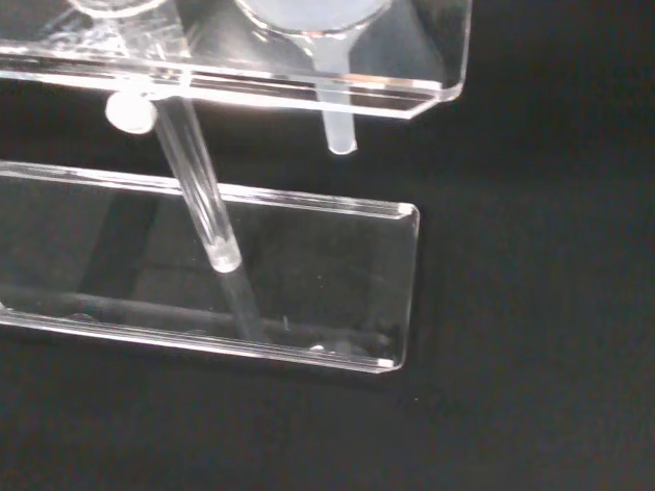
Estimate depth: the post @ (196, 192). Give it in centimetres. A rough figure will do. Looks like 28 centimetres.
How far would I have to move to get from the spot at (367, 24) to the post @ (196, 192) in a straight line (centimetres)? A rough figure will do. Looks like 13 centimetres.
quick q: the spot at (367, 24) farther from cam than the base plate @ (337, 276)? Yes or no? No
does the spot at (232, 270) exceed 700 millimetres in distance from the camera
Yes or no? No
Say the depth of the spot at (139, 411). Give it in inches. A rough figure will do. 12 inches or so.
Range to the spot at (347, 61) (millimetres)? I'd say 165 millimetres.
